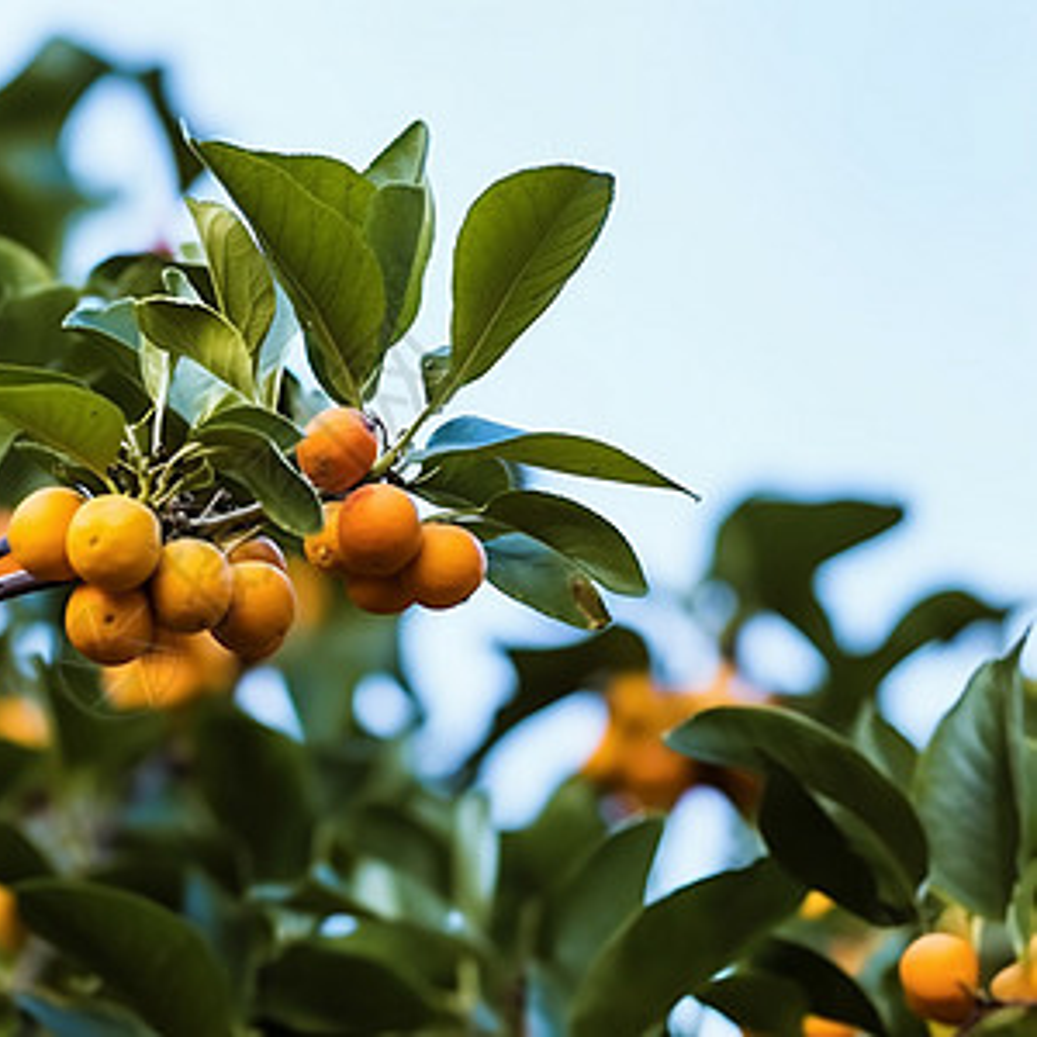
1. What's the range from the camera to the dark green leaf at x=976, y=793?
92.1 cm
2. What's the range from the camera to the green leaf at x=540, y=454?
77.5 cm
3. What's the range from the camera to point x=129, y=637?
76.7 cm
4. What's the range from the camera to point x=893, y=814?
91.0 cm
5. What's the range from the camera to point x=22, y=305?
96.2 cm
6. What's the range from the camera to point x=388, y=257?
79.4 cm
